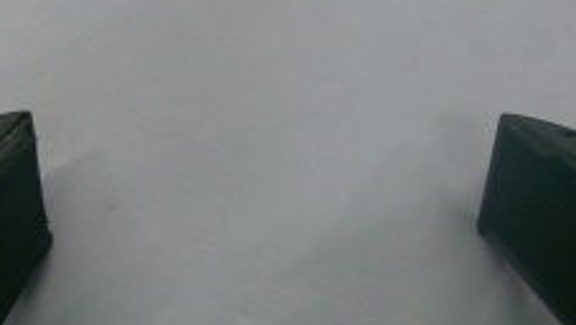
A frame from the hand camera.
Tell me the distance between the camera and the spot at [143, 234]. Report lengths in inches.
4.0 inches
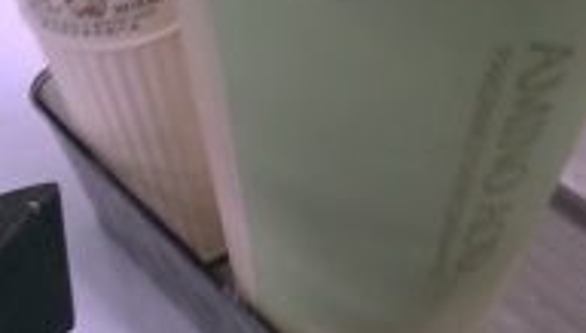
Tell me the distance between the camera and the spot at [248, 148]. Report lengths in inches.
4.5 inches
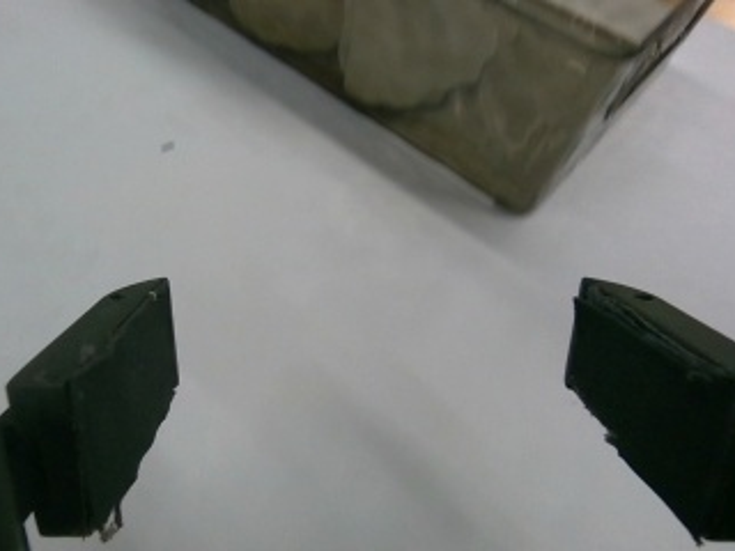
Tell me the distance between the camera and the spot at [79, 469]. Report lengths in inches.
2.4 inches
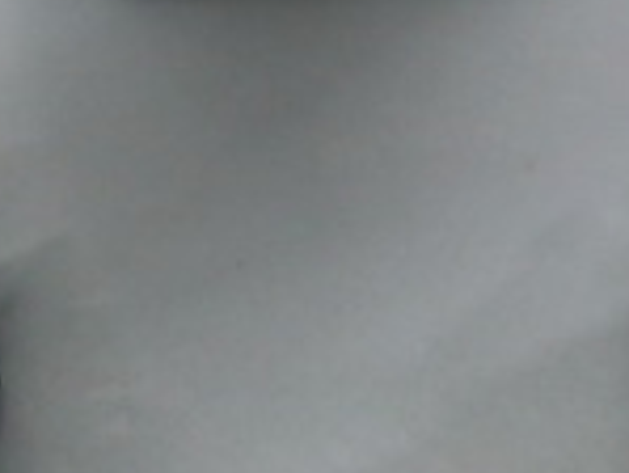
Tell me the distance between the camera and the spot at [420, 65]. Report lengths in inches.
4.8 inches
